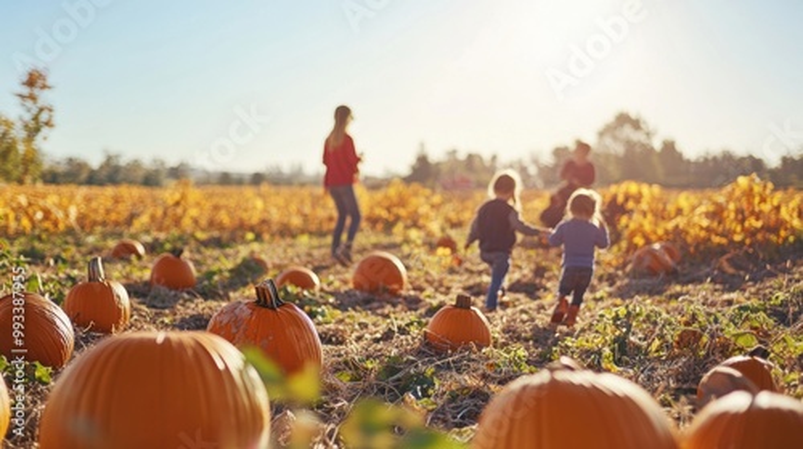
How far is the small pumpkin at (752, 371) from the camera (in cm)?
316.4
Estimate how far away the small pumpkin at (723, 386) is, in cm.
278.7
